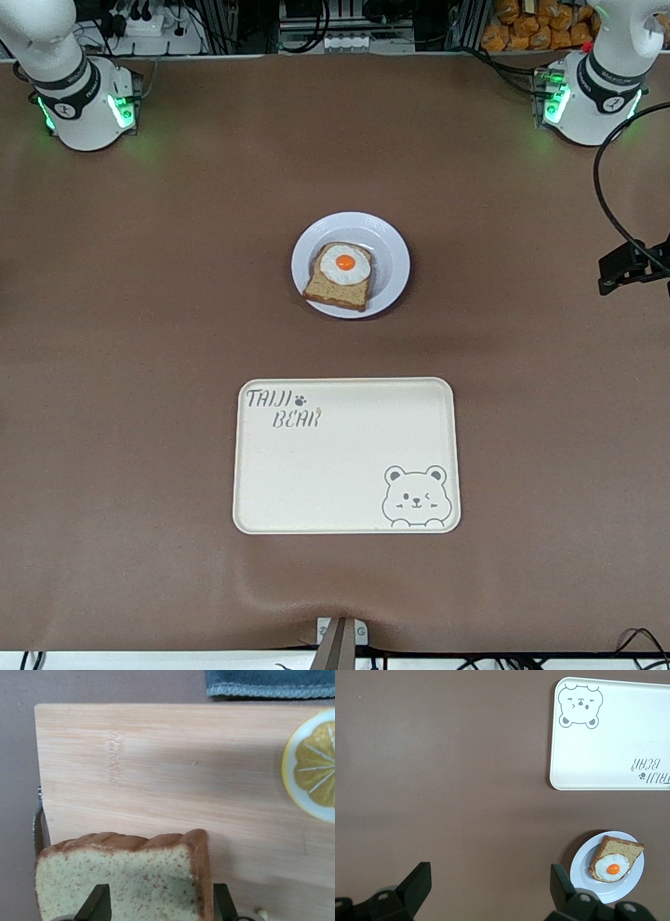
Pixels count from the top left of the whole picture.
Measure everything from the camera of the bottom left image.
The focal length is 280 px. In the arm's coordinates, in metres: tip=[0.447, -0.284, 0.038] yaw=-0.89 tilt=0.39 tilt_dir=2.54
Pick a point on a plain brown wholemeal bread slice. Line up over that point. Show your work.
Plain brown wholemeal bread slice: at (124, 896)
Going straight down, the gripper lands at: (169, 884)
Error right in the picture ≈ -0.034 m
Error up in the picture ≈ -0.016 m
Picture right, in the arm's axes = (cos(yaw), sin(yaw)) = (cos(-0.89), sin(-0.89)) = (0.629, -0.777)
Picture up, in the arm's axes = (-sin(yaw), cos(yaw)) = (0.777, 0.629)
Move = error right × picture right + error up × picture up = -0.034 × (0.629, -0.777) + (-0.016) × (0.777, 0.629) = (-0.034, 0.016) m
Goal = tip + move = (0.447, -0.284) + (-0.034, 0.016) = (0.413, -0.268) m
Length of the move = √((-0.034)² + 0.016²) = 0.038 m
Lined up to begin with (within 0.02 m)? 0.038 ≥ 0.02, so no
